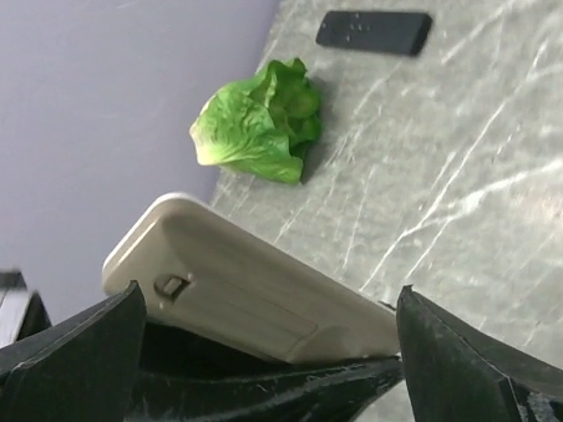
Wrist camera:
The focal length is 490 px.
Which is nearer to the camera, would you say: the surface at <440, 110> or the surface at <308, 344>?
surface at <308, 344>

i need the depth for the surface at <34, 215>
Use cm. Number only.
61.4

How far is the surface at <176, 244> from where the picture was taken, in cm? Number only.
16.1

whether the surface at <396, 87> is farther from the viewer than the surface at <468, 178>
yes

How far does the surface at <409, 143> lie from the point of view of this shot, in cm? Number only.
42.5

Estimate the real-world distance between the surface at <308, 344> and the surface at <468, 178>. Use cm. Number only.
23.1

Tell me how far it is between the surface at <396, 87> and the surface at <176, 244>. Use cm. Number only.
34.8

